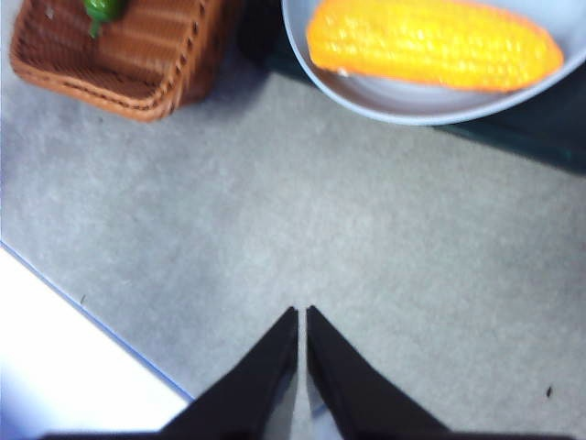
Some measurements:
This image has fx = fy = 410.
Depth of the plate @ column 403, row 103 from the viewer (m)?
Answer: 0.246m.
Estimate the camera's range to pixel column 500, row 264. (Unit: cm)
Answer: 22.8cm.
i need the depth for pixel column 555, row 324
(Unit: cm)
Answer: 21.5cm.
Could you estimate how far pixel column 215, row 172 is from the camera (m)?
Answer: 0.313m.
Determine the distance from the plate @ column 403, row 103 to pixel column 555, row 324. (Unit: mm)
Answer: 145mm.
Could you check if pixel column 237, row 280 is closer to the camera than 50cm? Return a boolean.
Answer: True
